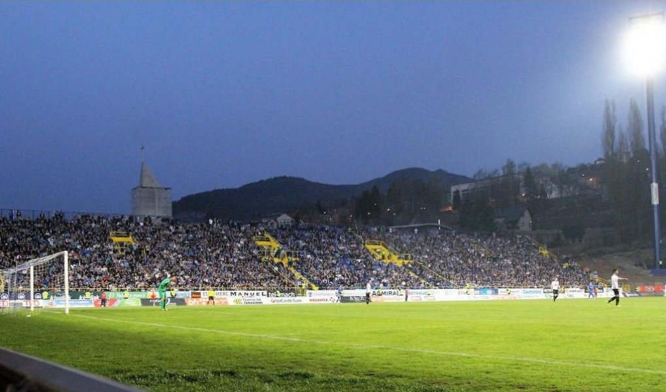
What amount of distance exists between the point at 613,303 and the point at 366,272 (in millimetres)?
28406

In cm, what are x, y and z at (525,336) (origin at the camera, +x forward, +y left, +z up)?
(1773, -509, -374)

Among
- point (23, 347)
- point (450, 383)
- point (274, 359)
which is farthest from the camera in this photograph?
point (23, 347)

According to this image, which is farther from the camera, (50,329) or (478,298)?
(478,298)

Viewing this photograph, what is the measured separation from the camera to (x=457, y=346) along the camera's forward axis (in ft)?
50.5

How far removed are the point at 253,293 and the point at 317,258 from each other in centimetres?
1499

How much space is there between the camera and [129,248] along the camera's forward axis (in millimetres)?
57656

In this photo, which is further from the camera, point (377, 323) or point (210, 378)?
point (377, 323)

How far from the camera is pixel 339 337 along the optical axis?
1822cm

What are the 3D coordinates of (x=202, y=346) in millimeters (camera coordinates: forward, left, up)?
(15750, 3073, -3550)

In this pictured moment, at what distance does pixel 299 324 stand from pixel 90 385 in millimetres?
21771

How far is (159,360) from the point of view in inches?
510

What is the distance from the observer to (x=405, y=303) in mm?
50594

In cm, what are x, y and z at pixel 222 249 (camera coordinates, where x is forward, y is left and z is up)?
(6284, 1042, -507)

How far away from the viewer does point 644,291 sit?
70.0 meters

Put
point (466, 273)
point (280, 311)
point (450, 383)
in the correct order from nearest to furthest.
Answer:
point (450, 383), point (280, 311), point (466, 273)

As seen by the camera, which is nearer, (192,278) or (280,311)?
(280,311)

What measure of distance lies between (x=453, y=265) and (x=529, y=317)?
157 ft

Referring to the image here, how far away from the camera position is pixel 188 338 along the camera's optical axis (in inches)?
707

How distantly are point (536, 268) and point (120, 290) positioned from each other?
4880 centimetres

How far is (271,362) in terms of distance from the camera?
12570 millimetres

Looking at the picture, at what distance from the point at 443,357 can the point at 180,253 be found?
159 ft

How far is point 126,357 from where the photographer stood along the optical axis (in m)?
13.4
